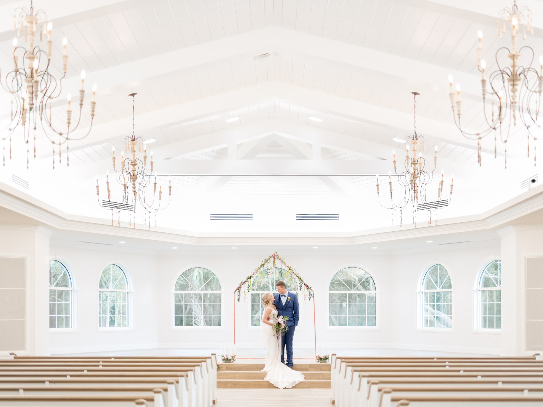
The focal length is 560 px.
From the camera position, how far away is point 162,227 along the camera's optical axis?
1384 cm

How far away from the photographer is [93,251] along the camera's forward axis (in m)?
15.1

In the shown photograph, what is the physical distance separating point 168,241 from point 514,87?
36.7ft

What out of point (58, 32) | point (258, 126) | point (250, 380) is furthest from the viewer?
point (258, 126)

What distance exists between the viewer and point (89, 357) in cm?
842

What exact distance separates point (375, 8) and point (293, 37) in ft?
5.26

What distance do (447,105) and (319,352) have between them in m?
6.48

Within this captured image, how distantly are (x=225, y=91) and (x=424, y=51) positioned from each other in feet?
13.1

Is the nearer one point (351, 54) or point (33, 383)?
point (33, 383)

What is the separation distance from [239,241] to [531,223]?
734cm

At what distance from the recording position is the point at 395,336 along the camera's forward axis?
16174 millimetres

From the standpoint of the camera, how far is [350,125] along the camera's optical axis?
11.9 meters

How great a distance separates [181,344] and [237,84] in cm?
872

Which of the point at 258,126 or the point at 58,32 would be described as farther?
the point at 258,126

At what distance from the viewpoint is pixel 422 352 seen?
14928 millimetres

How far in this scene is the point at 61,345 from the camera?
46.3ft

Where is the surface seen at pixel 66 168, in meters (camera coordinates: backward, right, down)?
(-11.61, -4.22, -0.72)

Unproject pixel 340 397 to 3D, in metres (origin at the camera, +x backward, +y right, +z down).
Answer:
(-7.80, 0.96, 2.70)

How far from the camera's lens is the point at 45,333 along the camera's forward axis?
37.0ft

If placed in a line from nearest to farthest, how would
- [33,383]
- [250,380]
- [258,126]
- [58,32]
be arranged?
[33,383]
[58,32]
[250,380]
[258,126]

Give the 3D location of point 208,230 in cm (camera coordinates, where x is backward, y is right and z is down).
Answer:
(-1546, -174, 75)

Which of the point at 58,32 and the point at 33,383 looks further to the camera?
the point at 58,32

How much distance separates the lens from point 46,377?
5.77m
